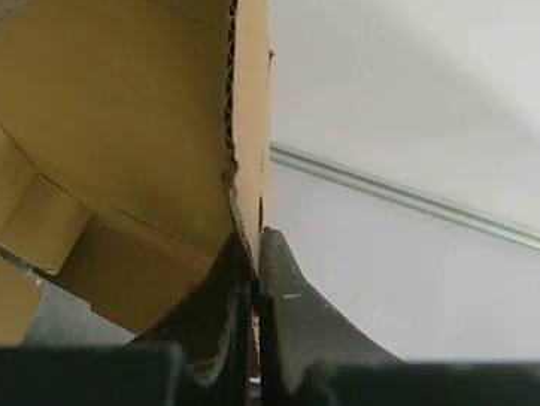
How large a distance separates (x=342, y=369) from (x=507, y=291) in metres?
1.064

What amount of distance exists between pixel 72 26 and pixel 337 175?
0.880m

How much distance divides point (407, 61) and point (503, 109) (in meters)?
0.136

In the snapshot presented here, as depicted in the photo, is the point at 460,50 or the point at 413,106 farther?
the point at 413,106

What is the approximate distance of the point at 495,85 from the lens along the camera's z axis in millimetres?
675

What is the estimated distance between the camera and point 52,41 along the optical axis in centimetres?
22.2

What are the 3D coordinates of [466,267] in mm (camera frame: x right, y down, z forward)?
(339, 111, 1023)

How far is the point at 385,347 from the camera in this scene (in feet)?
3.241

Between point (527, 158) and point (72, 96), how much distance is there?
0.705m

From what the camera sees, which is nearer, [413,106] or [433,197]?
[413,106]

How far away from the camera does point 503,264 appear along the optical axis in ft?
3.359

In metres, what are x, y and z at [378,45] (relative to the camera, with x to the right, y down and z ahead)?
(0.127, -0.186, 0.679)

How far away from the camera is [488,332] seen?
3.254 feet

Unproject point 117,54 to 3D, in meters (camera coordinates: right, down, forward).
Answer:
(-0.053, -0.052, 0.200)

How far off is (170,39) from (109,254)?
31.1 cm

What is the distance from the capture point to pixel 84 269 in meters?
0.453

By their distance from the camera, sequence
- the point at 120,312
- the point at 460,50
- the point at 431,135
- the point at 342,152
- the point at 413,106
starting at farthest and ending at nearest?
the point at 342,152, the point at 431,135, the point at 413,106, the point at 460,50, the point at 120,312

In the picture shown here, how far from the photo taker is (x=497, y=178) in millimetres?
898

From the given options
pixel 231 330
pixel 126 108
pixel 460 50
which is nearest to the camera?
pixel 231 330

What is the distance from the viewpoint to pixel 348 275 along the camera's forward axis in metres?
1.022

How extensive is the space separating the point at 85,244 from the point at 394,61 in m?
0.430

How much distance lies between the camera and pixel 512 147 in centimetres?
79.4

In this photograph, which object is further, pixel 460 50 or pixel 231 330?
pixel 460 50
